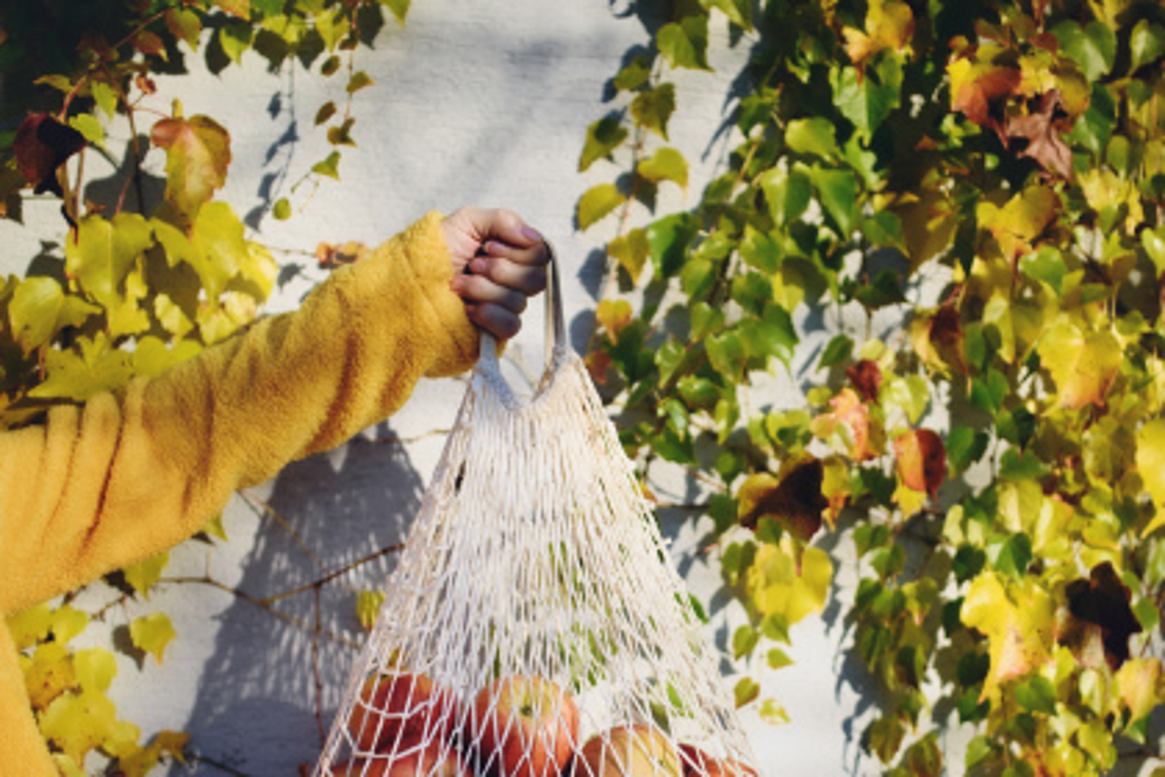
A string stretched from the bag handle @ <550, 328> to the white string bag @ <533, 695> would measure 22.8 centimetres.
The distance from the camera to the bag handle @ <550, 328> is 73.1 centimetres.
